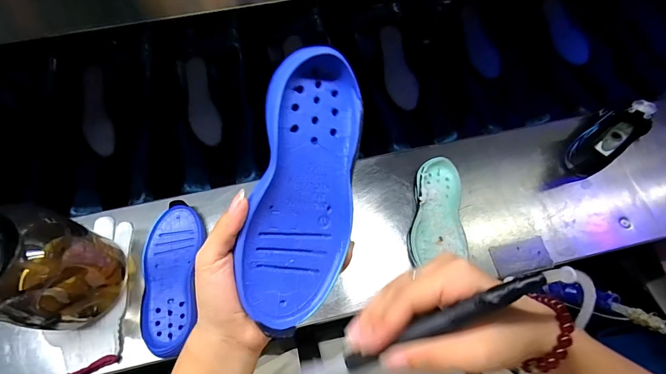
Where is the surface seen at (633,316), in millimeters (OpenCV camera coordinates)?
(301, 130, 347)

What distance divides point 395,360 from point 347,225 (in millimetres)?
103

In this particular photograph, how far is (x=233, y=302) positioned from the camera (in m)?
0.243

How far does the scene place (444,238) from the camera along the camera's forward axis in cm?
51.5

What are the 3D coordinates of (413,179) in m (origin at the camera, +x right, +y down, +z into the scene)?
(0.135, -0.013, 0.581)

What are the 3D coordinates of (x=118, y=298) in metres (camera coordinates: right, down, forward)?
(-0.300, 0.157, 0.485)

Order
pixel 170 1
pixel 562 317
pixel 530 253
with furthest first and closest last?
pixel 170 1, pixel 530 253, pixel 562 317

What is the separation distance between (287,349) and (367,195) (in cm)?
28.3

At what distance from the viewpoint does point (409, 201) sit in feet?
1.845

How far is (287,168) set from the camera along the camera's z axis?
0.257 m

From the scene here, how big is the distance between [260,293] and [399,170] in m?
0.394

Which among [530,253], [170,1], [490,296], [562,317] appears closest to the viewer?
[490,296]

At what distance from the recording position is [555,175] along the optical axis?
610 mm

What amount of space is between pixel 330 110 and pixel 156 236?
389 mm

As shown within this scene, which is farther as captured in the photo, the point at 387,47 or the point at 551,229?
the point at 387,47

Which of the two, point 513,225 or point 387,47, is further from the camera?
point 387,47

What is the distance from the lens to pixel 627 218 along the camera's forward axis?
559 mm

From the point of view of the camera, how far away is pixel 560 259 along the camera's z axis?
0.523 meters

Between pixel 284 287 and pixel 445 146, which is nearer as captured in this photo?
pixel 284 287

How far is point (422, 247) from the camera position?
51.0 centimetres

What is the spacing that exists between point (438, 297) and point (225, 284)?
14.2 centimetres

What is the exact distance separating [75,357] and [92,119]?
42.1cm

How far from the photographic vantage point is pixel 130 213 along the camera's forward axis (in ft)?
1.826
